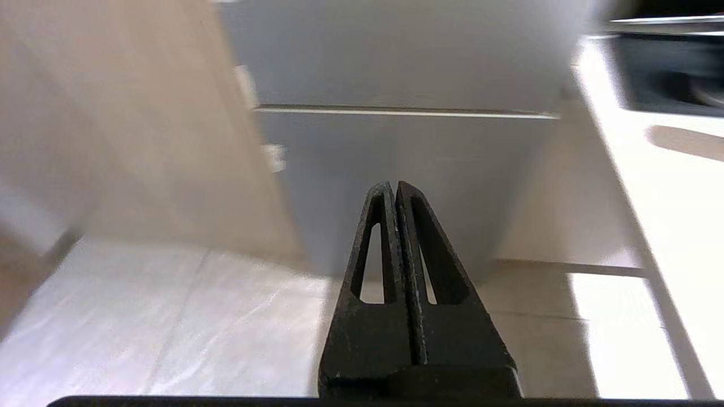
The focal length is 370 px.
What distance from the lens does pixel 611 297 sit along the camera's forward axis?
1.276 metres

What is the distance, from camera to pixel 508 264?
1.387 meters

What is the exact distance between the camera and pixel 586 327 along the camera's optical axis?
122.2cm

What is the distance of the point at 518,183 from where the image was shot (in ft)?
2.833

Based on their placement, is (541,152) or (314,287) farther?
(314,287)

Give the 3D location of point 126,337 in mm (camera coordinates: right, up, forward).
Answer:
(-865, -488, 1323)

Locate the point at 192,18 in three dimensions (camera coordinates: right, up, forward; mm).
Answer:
(-346, 370, 732)

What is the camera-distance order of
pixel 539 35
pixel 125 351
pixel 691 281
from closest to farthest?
pixel 691 281 < pixel 539 35 < pixel 125 351

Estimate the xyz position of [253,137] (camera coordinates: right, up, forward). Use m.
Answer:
(-0.293, 0.176, 0.972)

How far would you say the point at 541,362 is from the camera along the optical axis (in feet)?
3.845

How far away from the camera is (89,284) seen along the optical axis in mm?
1473

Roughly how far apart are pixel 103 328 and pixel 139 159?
0.711m

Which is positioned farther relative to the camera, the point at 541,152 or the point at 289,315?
the point at 289,315

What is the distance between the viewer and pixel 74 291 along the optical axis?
1459 millimetres

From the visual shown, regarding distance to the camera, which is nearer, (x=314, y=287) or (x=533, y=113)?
(x=533, y=113)

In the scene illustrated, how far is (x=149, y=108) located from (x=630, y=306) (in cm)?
161.5

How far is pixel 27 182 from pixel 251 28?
4.004 feet

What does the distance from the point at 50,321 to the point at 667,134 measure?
1942 millimetres

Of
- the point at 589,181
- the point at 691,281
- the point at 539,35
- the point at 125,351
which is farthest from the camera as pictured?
the point at 125,351

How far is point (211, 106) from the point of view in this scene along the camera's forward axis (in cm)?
90.8

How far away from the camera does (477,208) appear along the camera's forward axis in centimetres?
95.4

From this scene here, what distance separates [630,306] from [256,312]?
1.317 metres

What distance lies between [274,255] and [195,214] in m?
0.342
